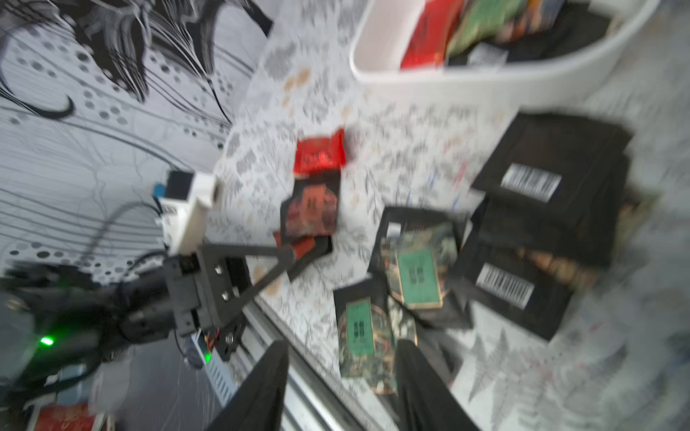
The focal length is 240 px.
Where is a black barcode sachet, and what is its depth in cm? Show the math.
Location: (514, 289)
Edges: (499, 297), (510, 273)
Apparent size = √((510 − 499)² + (297 − 273)²) = 26 px
True size ≈ 2.0 cm
Depth = focal length × true size / apparent size = 240 × 2.0 / 26 = 18.5 cm
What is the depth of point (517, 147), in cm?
21.4
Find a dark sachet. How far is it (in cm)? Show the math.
Location: (310, 210)
Edges: (310, 176), (310, 236)
Apparent size = 236 − 176 = 60 px
True size ≈ 8.7 cm
Depth = focal length × true size / apparent size = 240 × 8.7 / 60 = 34.8 cm
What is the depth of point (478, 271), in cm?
20.7
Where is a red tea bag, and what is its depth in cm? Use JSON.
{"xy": [320, 154], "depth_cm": 34.1}
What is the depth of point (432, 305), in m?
0.227
